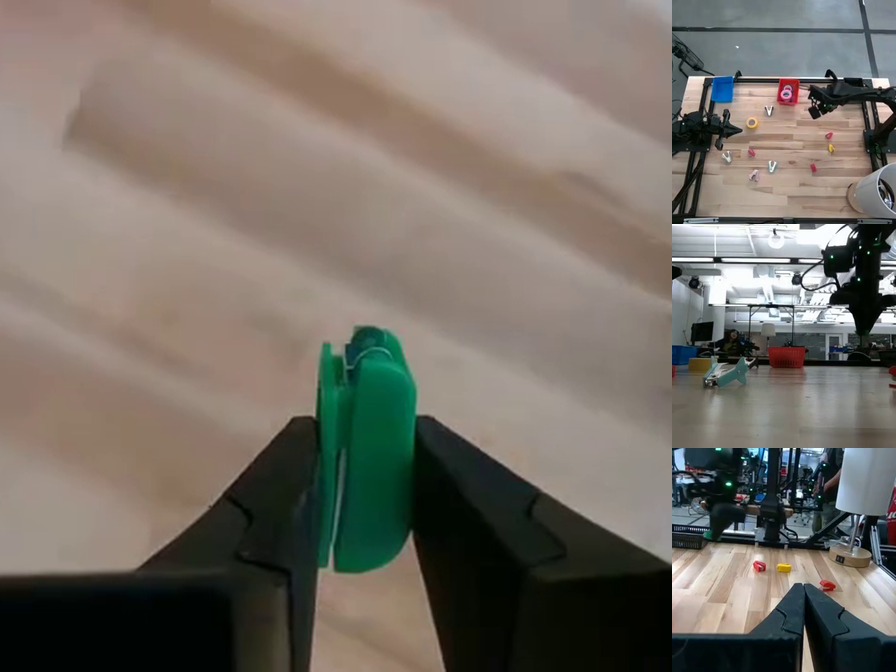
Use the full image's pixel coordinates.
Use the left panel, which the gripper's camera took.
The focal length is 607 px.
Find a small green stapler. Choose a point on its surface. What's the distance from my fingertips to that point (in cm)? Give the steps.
Where the fingertips would meet: pixel (366, 440), depth ≈ 10.9 cm
Small green stapler: pixel (368, 449), depth ≈ 9.1 cm
Ahead = object depth − fingertip depth = 9.1 − 10.9 = -1.8 cm
Right of the fingertips ≈ -0.1 cm
Down from the fingertips ≈ -0.2 cm
Straight-line distance = √(ahead² + right² + down²) = √((-1.8)² + (-0.1)² + (-0.2)²) = 1.8 cm
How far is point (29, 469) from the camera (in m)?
0.19
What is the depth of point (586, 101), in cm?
18.4
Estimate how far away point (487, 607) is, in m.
0.07
